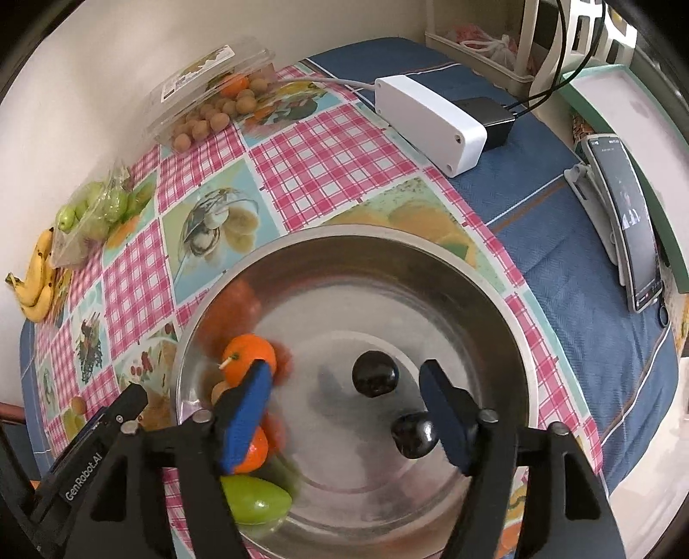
Q: Which is the far one, the dark plum at column 374, row 371 or the steel bowl?
A: the steel bowl
Q: Which is the far one, the brown fruit at column 218, row 121 or the green fruit at column 257, row 501?
A: the brown fruit
Q: Can the hand, opened 40 mm, get around the dark plum at column 374, row 371?
A: yes
